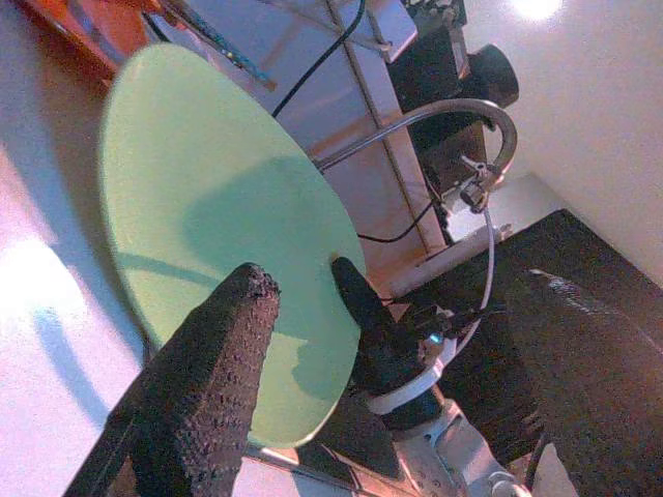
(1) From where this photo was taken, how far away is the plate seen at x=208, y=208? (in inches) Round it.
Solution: Around 10 in.
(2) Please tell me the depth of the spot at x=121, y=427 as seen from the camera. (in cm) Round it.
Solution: Close to 6 cm.
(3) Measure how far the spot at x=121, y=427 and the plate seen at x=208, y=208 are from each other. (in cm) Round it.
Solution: I'd say 20 cm.
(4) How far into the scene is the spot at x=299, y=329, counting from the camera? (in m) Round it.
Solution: Roughly 0.27 m.
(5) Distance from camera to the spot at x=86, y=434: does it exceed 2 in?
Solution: Yes
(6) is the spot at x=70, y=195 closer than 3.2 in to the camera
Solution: No
